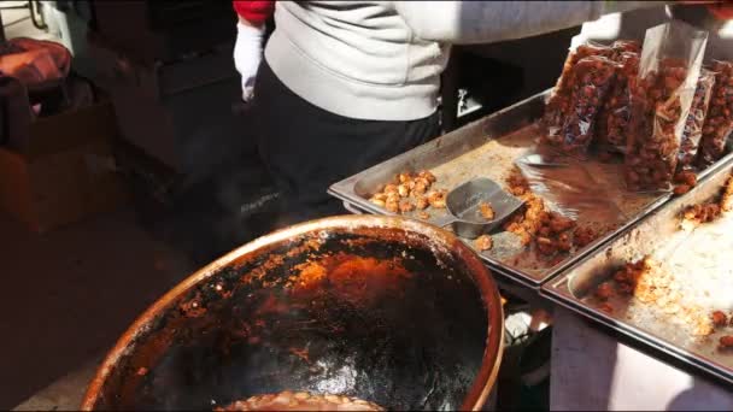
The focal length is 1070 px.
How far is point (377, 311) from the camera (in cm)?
141.3
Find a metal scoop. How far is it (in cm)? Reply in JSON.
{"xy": [471, 204], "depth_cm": 178.3}
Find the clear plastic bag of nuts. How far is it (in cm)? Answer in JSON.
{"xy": [662, 104], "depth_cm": 180.7}
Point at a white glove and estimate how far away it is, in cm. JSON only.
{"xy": [247, 56], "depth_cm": 209.1}
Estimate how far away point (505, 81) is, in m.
2.574
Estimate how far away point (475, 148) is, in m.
1.987
